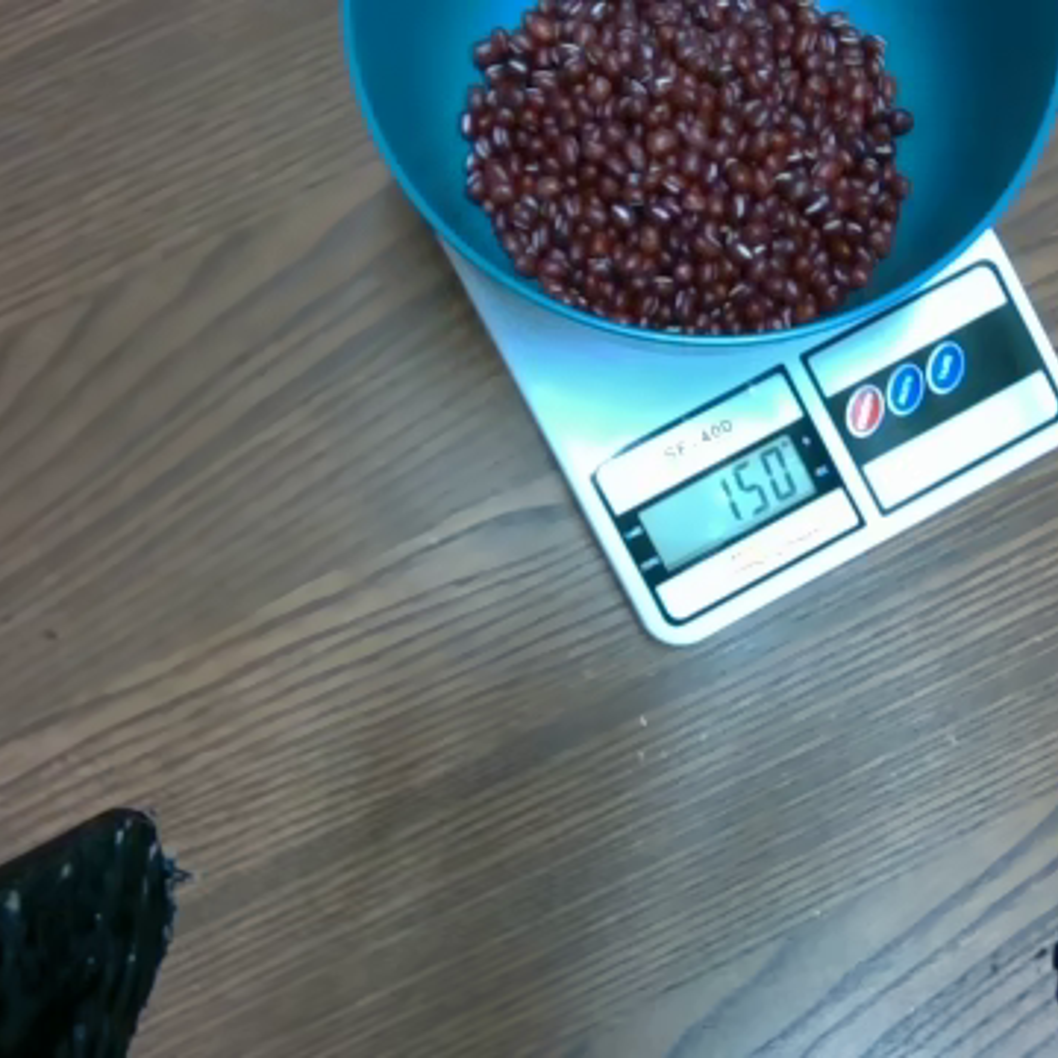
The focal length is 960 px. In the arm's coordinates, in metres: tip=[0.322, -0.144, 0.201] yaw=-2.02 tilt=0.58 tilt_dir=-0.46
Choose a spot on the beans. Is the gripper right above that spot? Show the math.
Beans: pixel (689, 154)
Spot straight below the gripper: (623, 719)
Gap right in the image: about 0.014 m
Gap up in the image: about 0.152 m
Image right, in the arm's axes = (cos(yaw), sin(yaw)) = (cos(-2.02), sin(-2.02)) = (-0.434, -0.901)
Image up, in the arm's axes = (-sin(yaw), cos(yaw)) = (0.901, -0.434)
Move = gap right * image right + gap up * image up = 0.014 * (-0.434, -0.901) + 0.152 * (0.901, -0.434) = (0.131, -0.079) m
Goal = tip + move = (0.322, -0.144) + (0.131, -0.079) = (0.453, -0.223) m
Length of the move = sqrt(0.131^2 + (-0.079)^2) = 0.153 m
Lined up (within 0.02 m)? 0.153 >= 0.02, so no
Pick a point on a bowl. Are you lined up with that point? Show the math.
Bowl: pixel (1000, 121)
Spot straight below the gripper: (623, 719)
Gap right in the image: about 0.091 m
Gap up in the image: about 0.153 m
Image right, in the arm's axes = (cos(yaw), sin(yaw)) = (cos(-2.02), sin(-2.02)) = (-0.434, -0.901)
Image up, in the arm's axes = (-sin(yaw), cos(yaw)) = (0.901, -0.434)
Move = gap right * image right + gap up * image up = 0.091 * (-0.434, -0.901) + 0.153 * (0.901, -0.434) = (0.098, -0.148) m
Goal = tip + move = (0.322, -0.144) + (0.098, -0.148) = (0.420, -0.292) m
Length of the move = sqrt(0.098^2 + (-0.148)^2) = 0.178 m
Lined up (within 0.02 m)? 0.178 >= 0.02, so no
